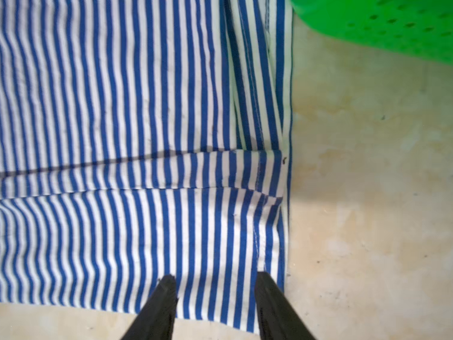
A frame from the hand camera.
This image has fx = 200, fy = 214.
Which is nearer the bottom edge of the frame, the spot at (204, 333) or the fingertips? the spot at (204, 333)
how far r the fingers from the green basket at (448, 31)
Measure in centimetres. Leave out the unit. 14.3
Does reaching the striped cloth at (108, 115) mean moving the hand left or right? left
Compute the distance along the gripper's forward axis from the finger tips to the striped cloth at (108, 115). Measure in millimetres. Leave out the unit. 86
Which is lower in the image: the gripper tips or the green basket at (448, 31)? the gripper tips
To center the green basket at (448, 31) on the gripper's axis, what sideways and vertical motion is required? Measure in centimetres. right: 9.7 and up: 10.0
